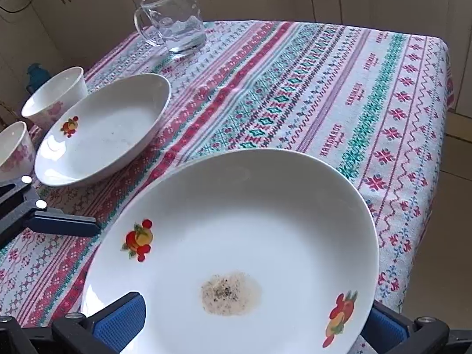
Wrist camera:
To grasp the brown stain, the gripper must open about 39 mm.
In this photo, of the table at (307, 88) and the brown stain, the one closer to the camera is the brown stain.
